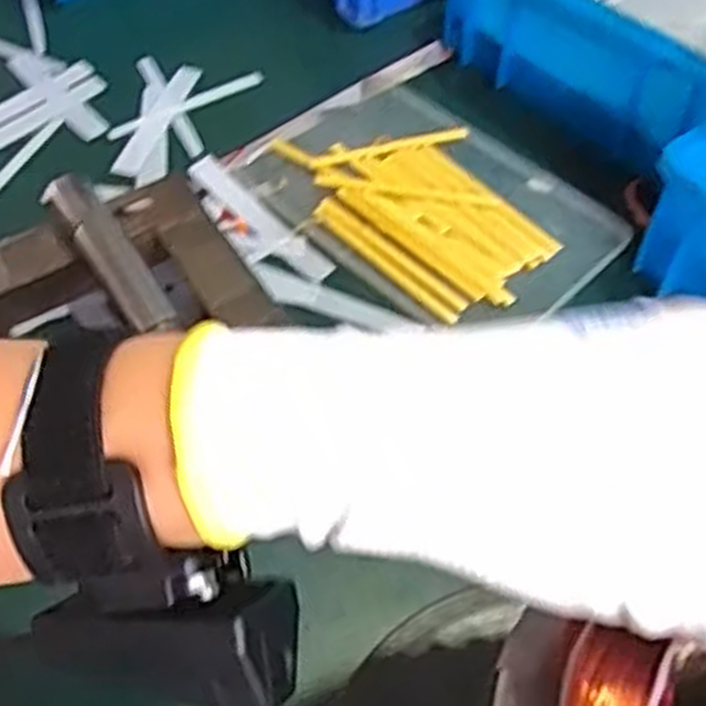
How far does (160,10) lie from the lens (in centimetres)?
61.0

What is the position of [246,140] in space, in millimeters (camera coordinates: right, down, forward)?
(-61, -122, 547)

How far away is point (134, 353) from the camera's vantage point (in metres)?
0.227

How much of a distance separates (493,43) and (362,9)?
87 millimetres

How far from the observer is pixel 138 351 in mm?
227

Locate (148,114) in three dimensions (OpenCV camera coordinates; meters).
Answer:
(-0.119, -0.139, 0.544)

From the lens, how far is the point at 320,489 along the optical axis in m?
0.223

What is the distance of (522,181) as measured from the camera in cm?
53.6

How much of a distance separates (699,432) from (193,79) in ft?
1.393

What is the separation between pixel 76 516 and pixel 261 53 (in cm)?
42.4

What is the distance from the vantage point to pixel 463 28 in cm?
57.8

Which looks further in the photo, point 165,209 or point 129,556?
point 165,209

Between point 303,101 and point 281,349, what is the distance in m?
0.368

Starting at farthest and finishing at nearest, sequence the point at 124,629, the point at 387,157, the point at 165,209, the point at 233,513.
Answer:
the point at 387,157 → the point at 165,209 → the point at 124,629 → the point at 233,513

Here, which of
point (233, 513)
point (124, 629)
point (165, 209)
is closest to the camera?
point (233, 513)

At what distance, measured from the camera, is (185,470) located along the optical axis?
8.44 inches

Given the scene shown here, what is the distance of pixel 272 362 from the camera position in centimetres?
21.7

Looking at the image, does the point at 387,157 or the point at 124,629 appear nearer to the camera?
the point at 124,629

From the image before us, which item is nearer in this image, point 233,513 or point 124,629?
point 233,513

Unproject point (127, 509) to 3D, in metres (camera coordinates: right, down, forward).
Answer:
(-0.053, 0.036, 0.223)

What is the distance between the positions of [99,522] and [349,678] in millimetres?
178

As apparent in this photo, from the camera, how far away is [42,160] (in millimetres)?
523

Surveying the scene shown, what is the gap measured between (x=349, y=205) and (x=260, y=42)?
0.495 feet
